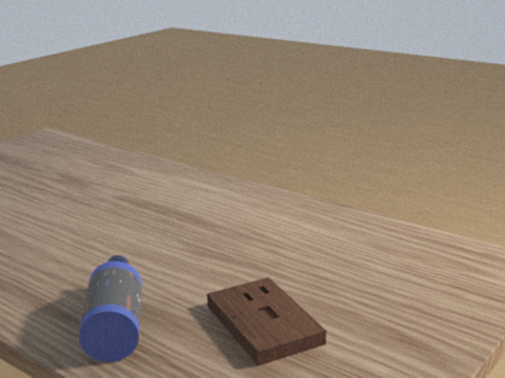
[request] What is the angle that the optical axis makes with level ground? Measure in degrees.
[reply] 22 degrees
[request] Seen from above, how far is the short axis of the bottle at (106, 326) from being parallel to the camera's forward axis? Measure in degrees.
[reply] 84 degrees
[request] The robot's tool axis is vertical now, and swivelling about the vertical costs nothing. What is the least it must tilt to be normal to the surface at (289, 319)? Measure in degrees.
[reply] 0 degrees
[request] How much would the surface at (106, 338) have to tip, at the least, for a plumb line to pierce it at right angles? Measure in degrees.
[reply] 90 degrees
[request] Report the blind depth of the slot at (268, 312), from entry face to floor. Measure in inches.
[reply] 0.2 in
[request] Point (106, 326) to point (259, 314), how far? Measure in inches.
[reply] 7.2 in
